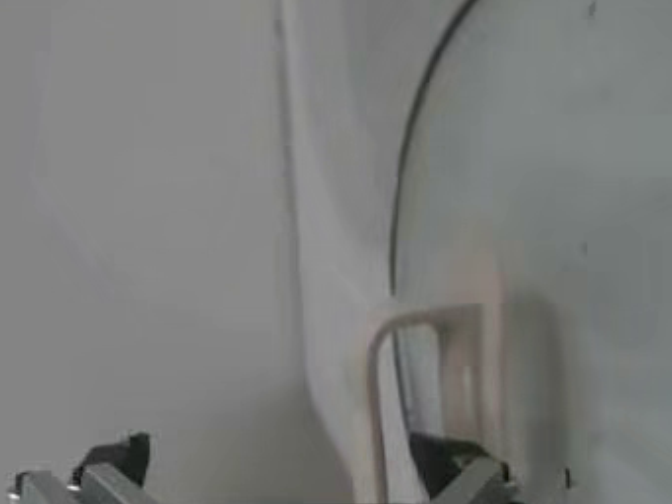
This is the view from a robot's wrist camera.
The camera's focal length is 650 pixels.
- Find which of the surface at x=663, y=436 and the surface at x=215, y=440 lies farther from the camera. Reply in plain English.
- the surface at x=215, y=440
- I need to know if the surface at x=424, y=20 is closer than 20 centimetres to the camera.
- No.
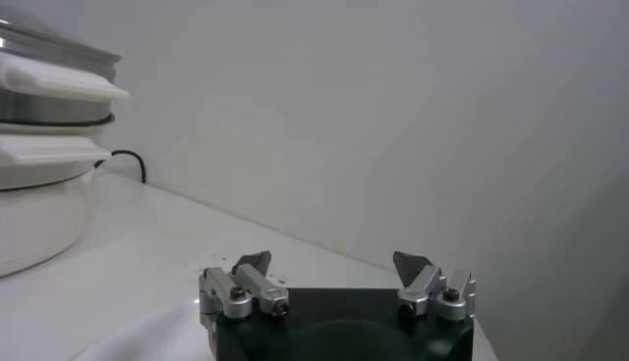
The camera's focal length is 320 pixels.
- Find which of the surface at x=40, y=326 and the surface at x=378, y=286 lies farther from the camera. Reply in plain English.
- the surface at x=378, y=286
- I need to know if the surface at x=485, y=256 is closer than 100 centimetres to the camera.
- Yes.
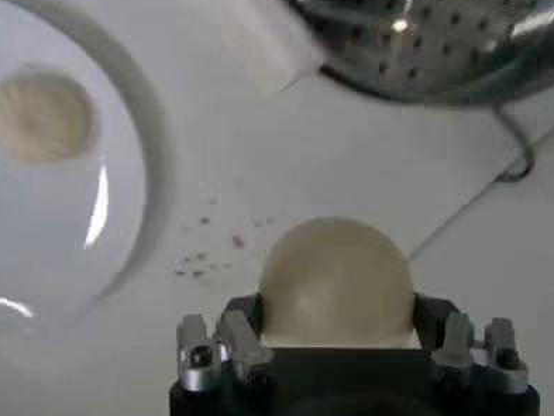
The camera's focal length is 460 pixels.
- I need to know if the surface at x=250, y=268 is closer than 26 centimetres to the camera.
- No.
